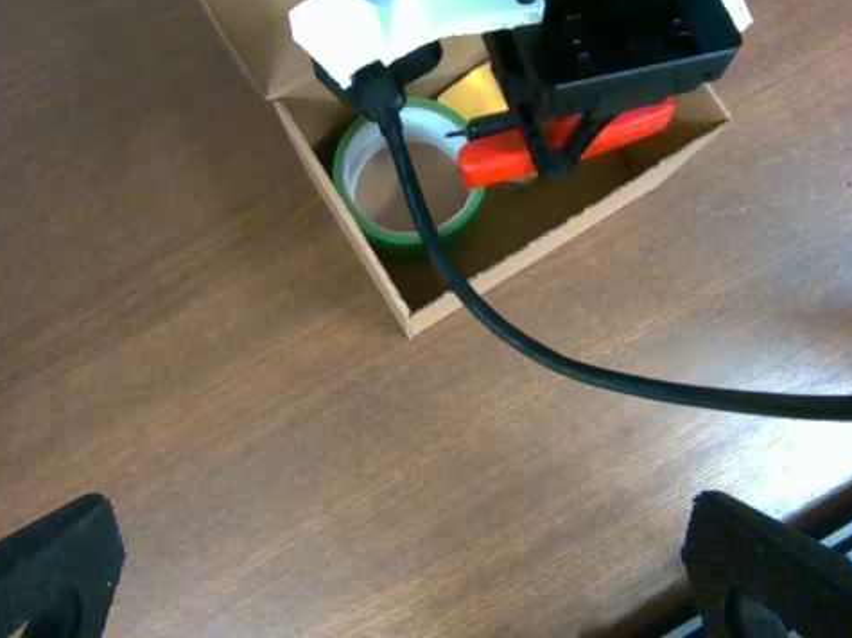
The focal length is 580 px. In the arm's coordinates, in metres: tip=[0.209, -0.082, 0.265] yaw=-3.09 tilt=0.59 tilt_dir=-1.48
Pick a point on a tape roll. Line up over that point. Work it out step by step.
Tape roll: pixel (431, 119)
Spot straight below the gripper: (421, 428)
Gap right in the picture ≈ 0.006 m
Gap up in the picture ≈ 0.191 m
Picture right, in the arm's axes = (cos(yaw), sin(yaw)) = (cos(-3.09), sin(-3.09)) = (-0.999, -0.052)
Picture up, in the arm's axes = (-sin(yaw), cos(yaw)) = (0.052, -0.999)
Move = gap right × picture right + gap up × picture up = 0.006 × (-0.999, -0.052) + 0.191 × (0.052, -0.999) = (0.004, -0.191) m
Goal = tip + move = (0.209, -0.082) + (0.004, -0.191) = (0.213, -0.273) m
Distance to move = √(0.004² + (-0.191)²) = 0.191 m
Lined up before moving (within 0.02 m)? 0.191 ≥ 0.02, so no
